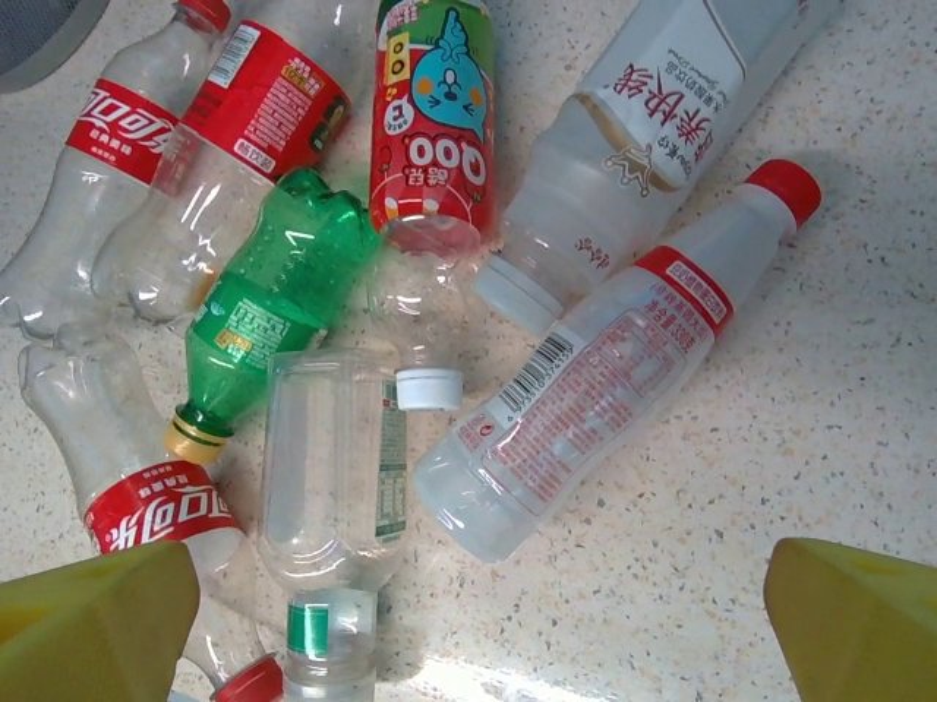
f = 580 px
Edge to edge, how wide is the white bottle at x=606, y=369?

51 mm, roughly.

Need to know how long the white bottle at x=606, y=369 is before moving on.

I'd say 202 mm.

From the camera, how far is the white bottle at x=606, y=369?

215 mm, roughly.

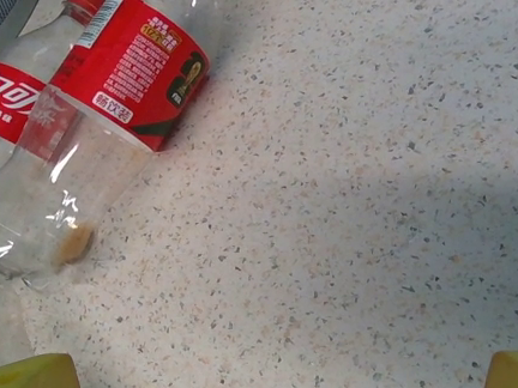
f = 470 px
Edge to edge, how wide is the red cartoon label at x=134, y=67?

67 mm, roughly.

From the camera, how far is the red cartoon label at x=134, y=67?

249 mm, roughly.

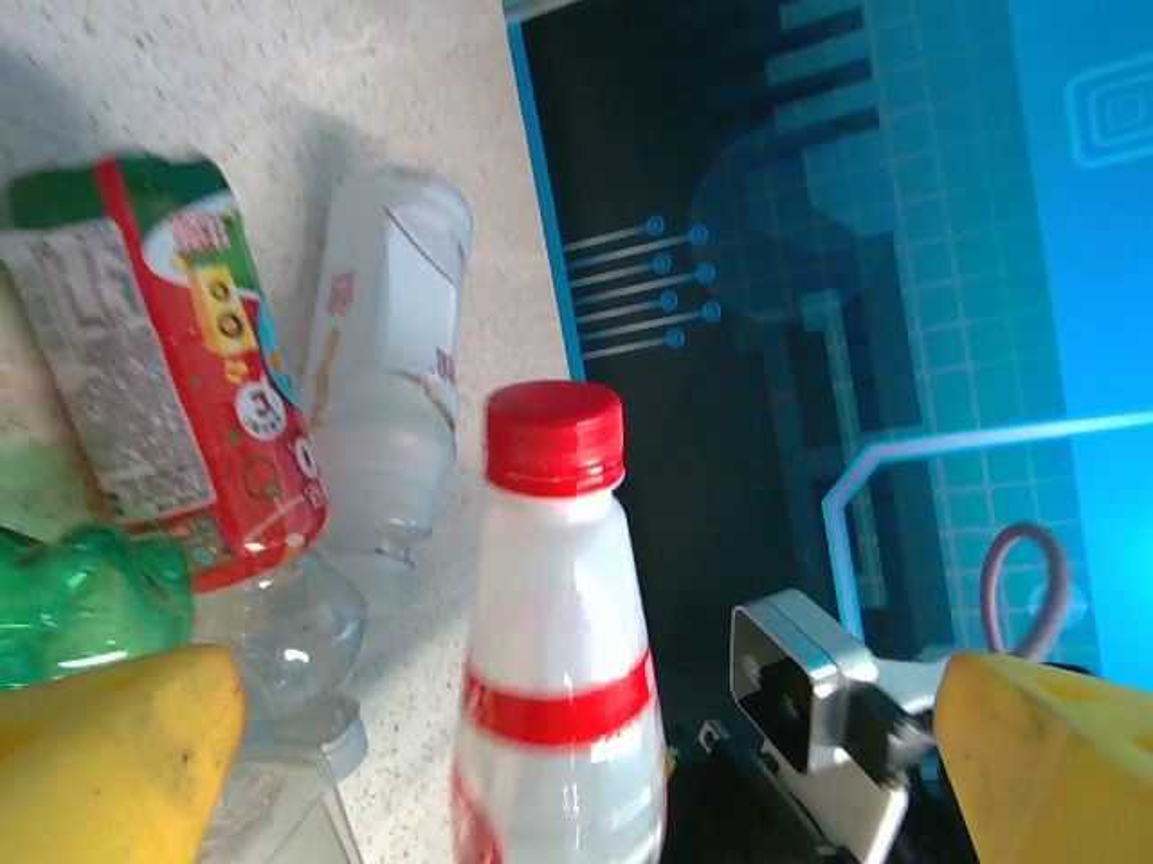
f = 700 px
Edge to edge, how wide is the red cap at x=553, y=432?

30 mm, roughly.

From the camera, how far is the white bottle at x=559, y=760?

160 mm, roughly.

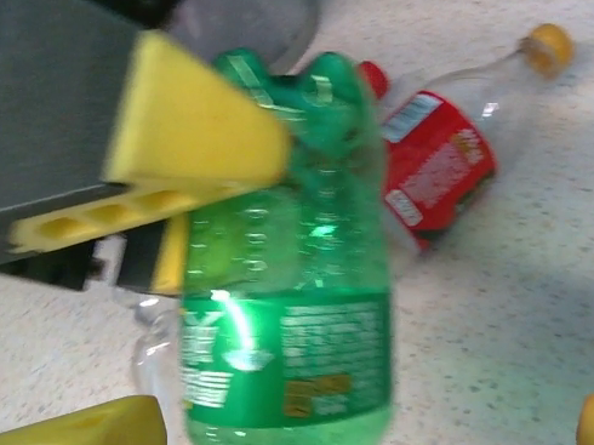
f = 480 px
Edge to edge, how wide is the green label at x=292, y=360?

32 mm, roughly.

From the camera, how far is the green label at x=292, y=360?

117 mm, roughly.

